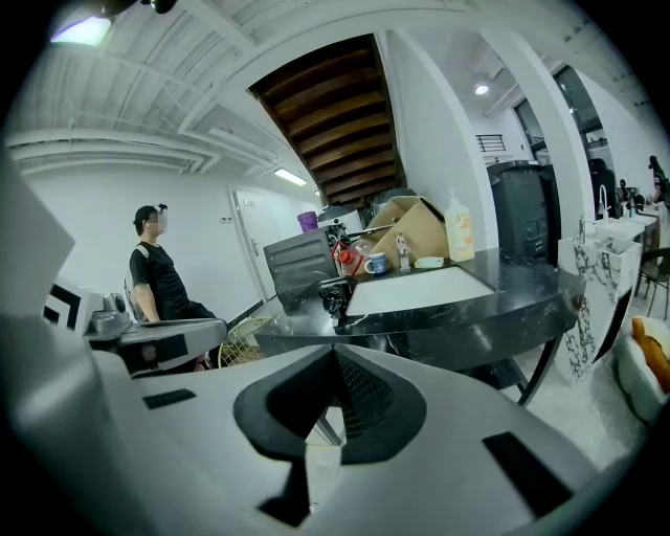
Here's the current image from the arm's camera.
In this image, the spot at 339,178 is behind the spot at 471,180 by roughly 1.60 m.
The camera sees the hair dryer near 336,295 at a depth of 0.47 m.
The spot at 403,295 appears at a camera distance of 0.46 m.
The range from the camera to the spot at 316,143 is 1.65 m.
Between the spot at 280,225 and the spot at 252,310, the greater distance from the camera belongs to the spot at 280,225.
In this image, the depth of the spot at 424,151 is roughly 1.22 m.
